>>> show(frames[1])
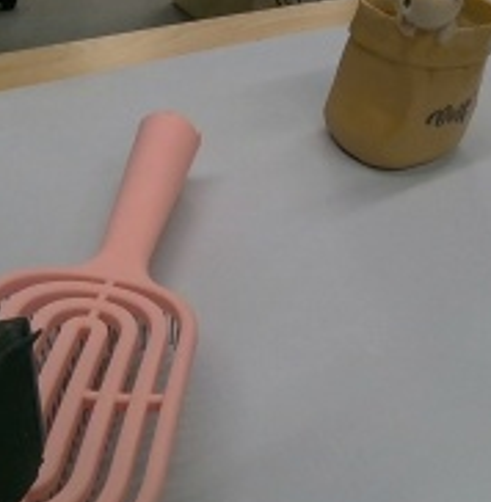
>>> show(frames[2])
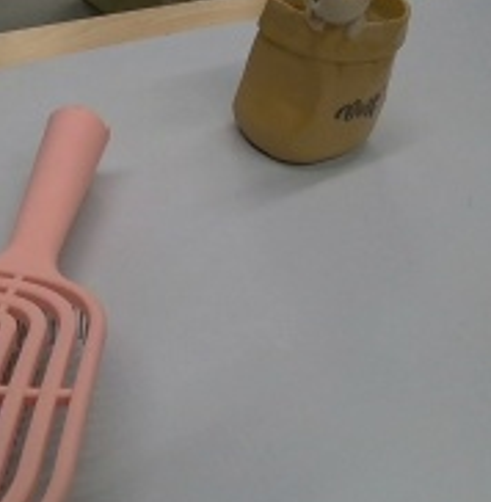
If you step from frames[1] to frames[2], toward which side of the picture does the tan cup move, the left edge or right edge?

left edge

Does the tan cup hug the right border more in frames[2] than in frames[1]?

no

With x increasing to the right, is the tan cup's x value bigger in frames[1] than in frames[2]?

yes

